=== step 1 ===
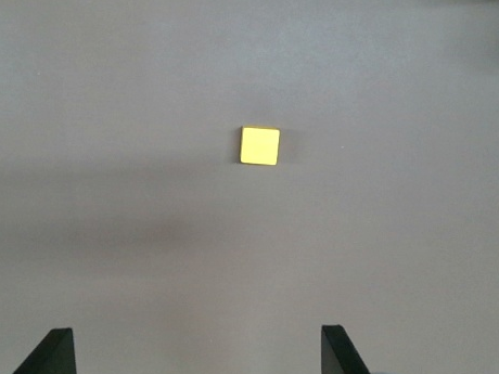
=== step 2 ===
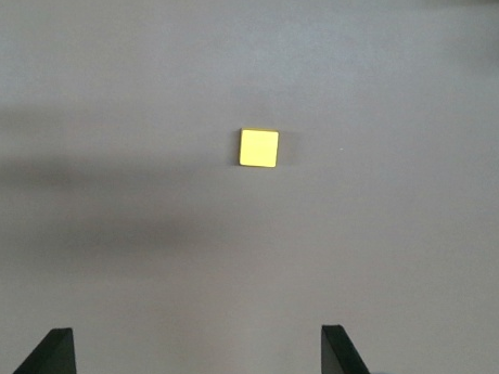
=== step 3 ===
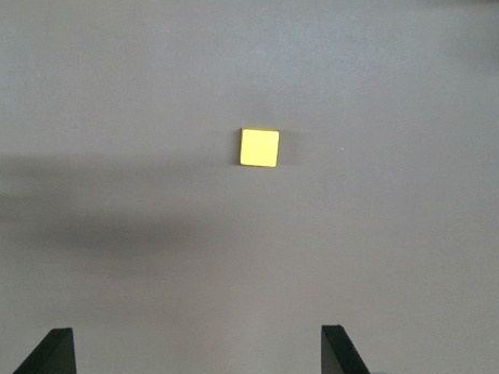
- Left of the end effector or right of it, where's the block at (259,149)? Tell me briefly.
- The block at (259,149)? right.
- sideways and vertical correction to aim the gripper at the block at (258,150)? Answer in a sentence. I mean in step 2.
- Adjust 6.0 cm to the right and 5.4 cm up.
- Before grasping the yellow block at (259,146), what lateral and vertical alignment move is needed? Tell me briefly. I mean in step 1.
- About 6.1 cm to the right and 5.9 cm up.
